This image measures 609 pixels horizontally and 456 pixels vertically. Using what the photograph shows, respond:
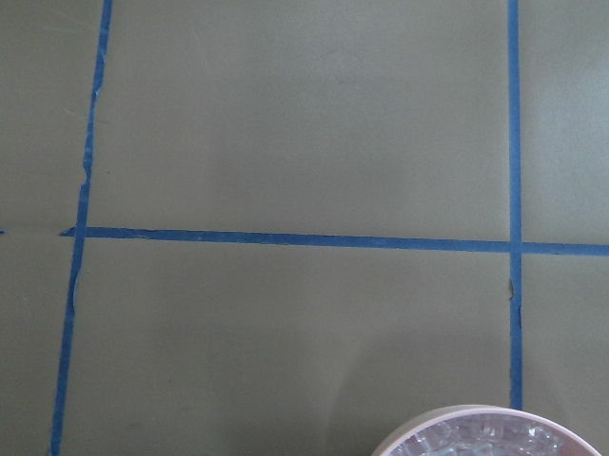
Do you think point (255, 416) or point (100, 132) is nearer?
point (255, 416)

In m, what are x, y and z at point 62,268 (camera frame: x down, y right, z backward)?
(0.039, -0.228, -0.412)

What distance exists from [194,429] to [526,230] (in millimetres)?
348

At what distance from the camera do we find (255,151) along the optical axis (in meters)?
0.419

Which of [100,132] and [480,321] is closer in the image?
[480,321]

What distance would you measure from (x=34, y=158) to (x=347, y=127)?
0.304 m

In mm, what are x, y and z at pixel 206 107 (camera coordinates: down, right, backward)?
(-115, -95, -426)

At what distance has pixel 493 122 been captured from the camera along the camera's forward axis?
0.413 m

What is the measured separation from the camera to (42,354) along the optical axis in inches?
15.88

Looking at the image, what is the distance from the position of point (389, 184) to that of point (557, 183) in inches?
6.02

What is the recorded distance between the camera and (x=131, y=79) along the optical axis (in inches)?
17.01

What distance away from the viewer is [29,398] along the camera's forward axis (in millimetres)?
399

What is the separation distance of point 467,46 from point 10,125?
0.452 metres

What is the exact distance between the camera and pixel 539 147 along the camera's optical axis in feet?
1.341

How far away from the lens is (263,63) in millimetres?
429

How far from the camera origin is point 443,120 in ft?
1.362

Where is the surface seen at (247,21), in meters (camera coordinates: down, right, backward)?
(-0.203, -0.057, -0.435)

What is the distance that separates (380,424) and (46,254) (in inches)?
13.56

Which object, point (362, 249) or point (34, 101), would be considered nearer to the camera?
point (362, 249)

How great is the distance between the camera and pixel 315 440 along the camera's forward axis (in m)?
0.386

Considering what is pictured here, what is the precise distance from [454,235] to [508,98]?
0.463 feet
